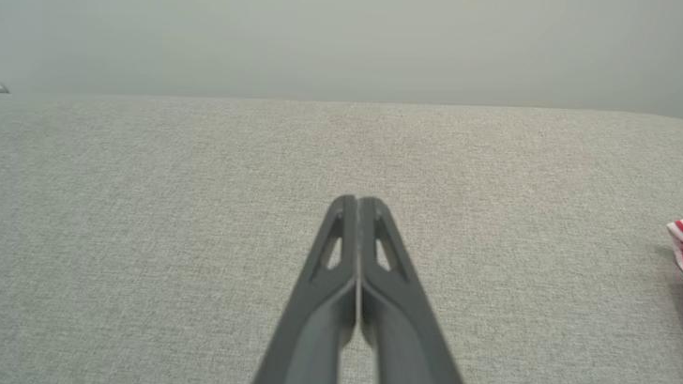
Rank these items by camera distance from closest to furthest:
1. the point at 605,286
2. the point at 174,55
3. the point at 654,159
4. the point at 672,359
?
the point at 672,359, the point at 605,286, the point at 654,159, the point at 174,55

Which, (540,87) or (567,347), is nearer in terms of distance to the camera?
(567,347)

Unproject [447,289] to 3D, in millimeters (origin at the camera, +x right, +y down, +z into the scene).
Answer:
(63, 58, 279)

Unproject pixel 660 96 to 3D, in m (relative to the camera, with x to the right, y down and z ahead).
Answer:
(0.428, -0.128, 0.604)

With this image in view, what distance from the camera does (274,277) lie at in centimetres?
28.5

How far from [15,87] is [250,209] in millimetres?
749

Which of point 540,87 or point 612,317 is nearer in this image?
point 612,317

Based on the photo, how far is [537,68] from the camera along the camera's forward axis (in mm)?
611

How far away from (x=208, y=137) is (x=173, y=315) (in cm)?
19.2

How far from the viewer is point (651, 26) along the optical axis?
21.65 inches

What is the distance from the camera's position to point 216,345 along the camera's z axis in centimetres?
25.2

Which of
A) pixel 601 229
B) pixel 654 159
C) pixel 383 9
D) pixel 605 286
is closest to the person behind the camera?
pixel 605 286

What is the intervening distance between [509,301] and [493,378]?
5.1 centimetres

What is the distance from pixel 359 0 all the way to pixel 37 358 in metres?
0.525

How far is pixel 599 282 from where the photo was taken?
0.930ft

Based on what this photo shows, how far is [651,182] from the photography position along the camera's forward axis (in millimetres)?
366

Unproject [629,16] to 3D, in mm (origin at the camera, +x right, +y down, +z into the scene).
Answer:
(354, -215, 547)

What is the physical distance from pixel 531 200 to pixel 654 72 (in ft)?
1.299

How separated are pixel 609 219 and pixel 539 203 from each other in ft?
0.156

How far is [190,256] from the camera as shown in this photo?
11.72 inches

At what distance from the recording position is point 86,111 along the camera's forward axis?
47.0cm

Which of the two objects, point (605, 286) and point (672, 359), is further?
point (605, 286)

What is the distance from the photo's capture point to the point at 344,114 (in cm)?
45.9
